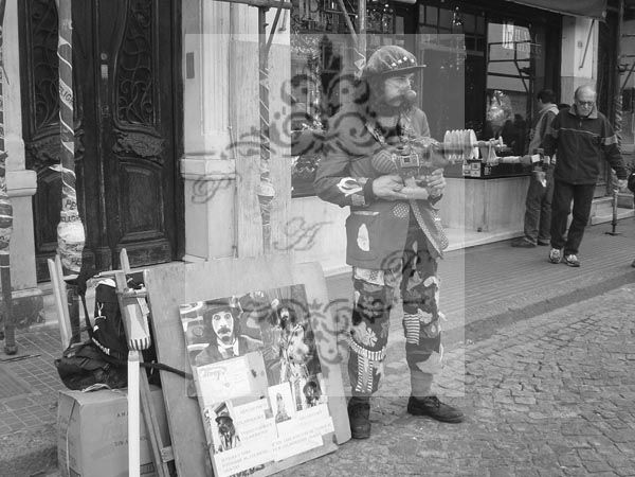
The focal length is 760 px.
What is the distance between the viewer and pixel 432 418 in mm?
4188

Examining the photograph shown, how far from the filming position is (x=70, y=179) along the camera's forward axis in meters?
4.04

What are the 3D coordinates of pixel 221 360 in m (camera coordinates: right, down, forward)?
(-0.42, 0.53, 3.31)

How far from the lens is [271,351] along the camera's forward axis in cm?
350

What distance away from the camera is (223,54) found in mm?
6465

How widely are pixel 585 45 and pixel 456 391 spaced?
27.0ft

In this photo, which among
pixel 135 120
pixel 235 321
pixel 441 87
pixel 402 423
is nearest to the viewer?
pixel 235 321

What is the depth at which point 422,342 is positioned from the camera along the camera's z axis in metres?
3.97

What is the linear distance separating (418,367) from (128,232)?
328 centimetres

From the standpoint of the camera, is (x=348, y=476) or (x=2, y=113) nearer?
(x=348, y=476)

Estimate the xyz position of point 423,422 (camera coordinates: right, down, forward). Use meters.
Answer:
(0.58, 1.00, 4.15)

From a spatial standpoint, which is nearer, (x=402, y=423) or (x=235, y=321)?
(x=235, y=321)

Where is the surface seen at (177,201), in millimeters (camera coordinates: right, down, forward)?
(-1252, -326, 6773)

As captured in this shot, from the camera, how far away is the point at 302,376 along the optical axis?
359 centimetres

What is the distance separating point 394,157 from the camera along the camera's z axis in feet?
12.1

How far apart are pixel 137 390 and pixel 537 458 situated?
199cm

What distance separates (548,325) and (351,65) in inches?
130

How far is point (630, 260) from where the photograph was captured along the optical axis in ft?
28.8

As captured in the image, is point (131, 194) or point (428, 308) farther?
point (131, 194)

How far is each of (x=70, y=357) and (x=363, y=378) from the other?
142cm

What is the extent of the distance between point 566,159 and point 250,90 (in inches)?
146

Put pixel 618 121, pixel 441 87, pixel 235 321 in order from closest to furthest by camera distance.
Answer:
pixel 235 321, pixel 441 87, pixel 618 121

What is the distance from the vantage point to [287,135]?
7102 mm
